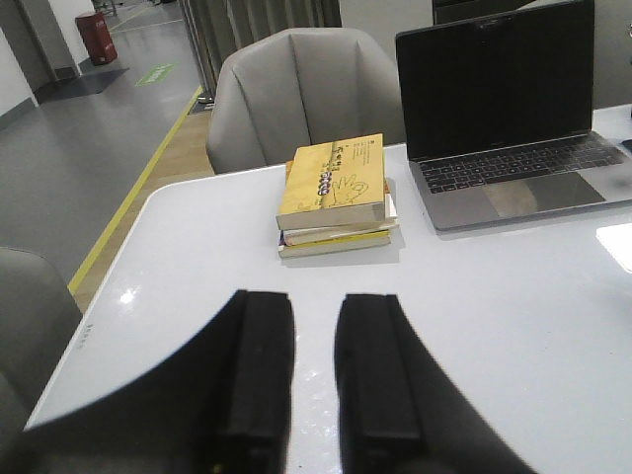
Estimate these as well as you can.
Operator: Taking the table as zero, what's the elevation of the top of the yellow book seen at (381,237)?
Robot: The top of the yellow book seen at (381,237) is 0.6 inches above the table.
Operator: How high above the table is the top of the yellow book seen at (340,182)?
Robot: Measured up from the table, the highest point of the yellow book seen at (340,182) is at 2.7 inches.
